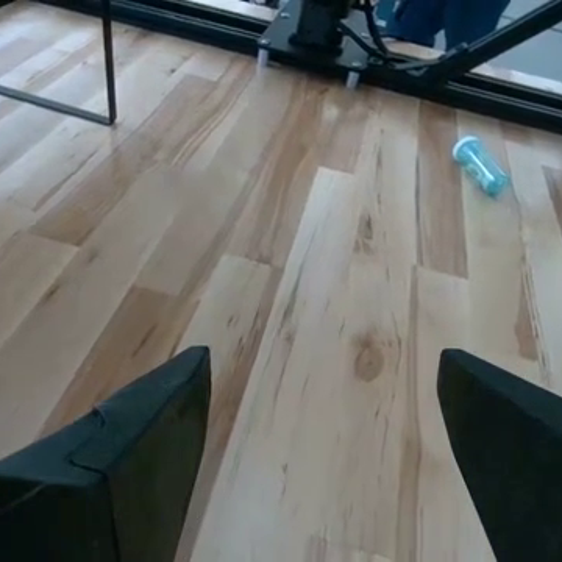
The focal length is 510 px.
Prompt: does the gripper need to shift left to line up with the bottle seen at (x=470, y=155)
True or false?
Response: False.

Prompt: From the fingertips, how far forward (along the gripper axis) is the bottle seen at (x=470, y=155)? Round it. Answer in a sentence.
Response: In the pointing direction, the distance still to close between the jaws and the bottle seen at (x=470, y=155) is 0.40 meters.

